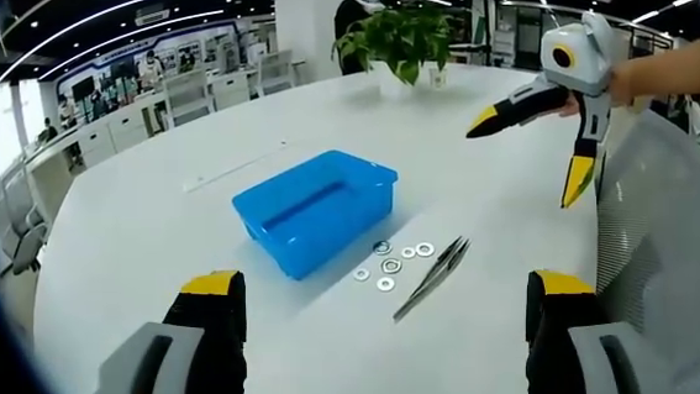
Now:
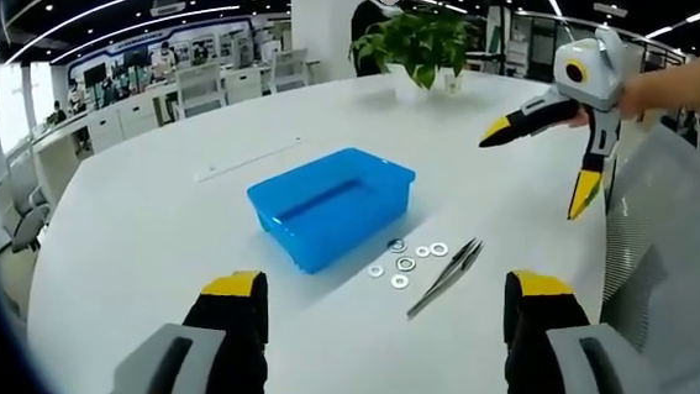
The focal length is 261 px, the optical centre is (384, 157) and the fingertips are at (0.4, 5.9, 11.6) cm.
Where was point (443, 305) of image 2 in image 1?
[429, 307]
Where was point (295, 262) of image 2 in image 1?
[282, 269]
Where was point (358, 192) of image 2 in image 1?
[342, 194]
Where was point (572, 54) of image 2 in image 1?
[558, 39]
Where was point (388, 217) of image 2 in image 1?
[372, 219]
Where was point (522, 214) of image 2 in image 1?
[512, 207]
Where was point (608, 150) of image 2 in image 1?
[600, 135]
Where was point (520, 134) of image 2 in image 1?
[508, 123]
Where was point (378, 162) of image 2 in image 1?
[361, 163]
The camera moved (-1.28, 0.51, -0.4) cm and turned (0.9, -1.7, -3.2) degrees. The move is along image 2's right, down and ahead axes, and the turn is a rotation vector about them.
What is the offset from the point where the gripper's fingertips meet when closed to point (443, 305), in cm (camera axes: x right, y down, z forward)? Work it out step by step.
Match in image 1: (429, 307)
Lens distortion: too large to triangulate
Depth by eye ≈ 19.6 cm
Right of the camera ≈ 5.1 cm
Down from the camera ≈ 12.9 cm
From the fingertips = (right, down, depth) − fingertips = (5.1, 12.9, 19.6) − (0.4, 5.9, 11.6) = (4.7, 7.0, 8.0) cm
Between the fingers? no
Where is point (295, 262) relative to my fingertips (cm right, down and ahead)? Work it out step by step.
Match in image 1: (282, 269)
Lens distortion: too large to triangulate
Depth by eye ≈ 23.4 cm
Right of the camera ≈ -8.8 cm
Down from the camera ≈ 10.4 cm
From the fingertips = (right, down, depth) − fingertips = (-8.8, 10.4, 23.4) − (0.4, 5.9, 11.6) = (-9.2, 4.5, 11.8) cm
Between the fingers? no
